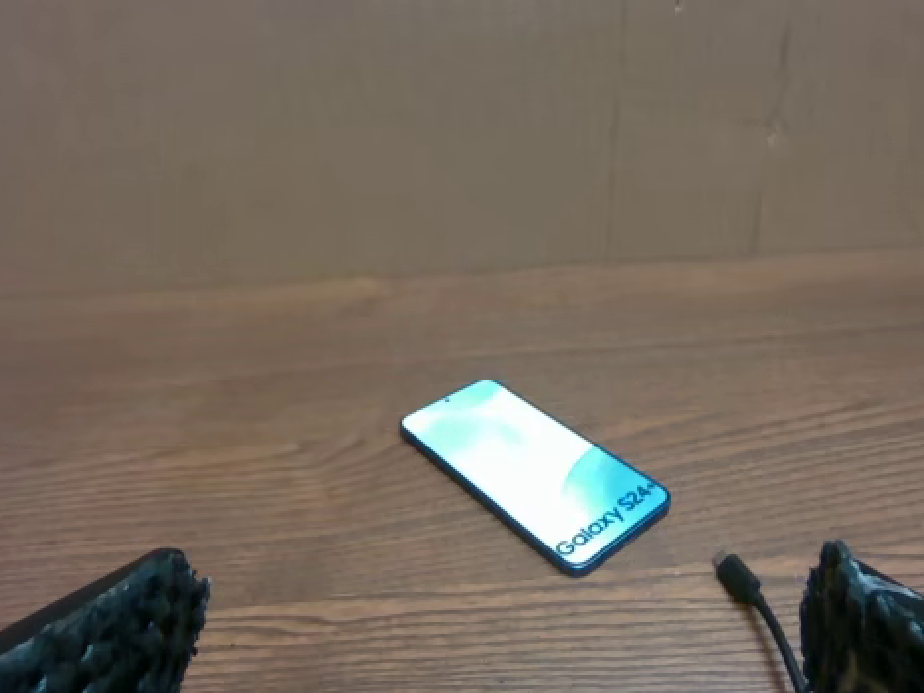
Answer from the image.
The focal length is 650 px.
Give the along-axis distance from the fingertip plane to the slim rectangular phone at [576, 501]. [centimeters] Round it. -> 20cm.
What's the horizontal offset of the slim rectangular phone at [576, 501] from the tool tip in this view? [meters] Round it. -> Right 0.03m.
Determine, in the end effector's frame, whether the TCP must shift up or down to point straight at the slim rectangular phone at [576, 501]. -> Down.
